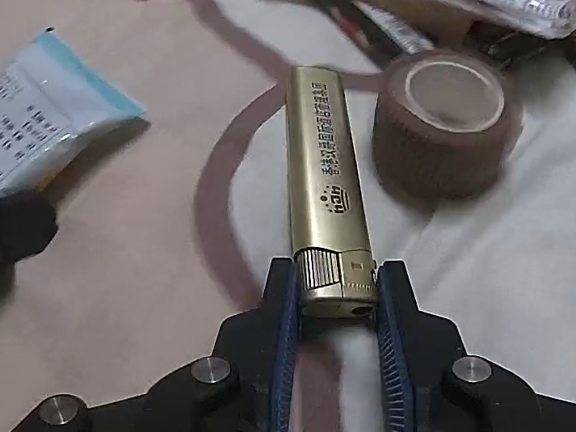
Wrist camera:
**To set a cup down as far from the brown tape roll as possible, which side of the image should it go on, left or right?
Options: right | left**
left

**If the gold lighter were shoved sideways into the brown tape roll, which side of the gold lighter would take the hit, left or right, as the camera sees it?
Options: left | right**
right

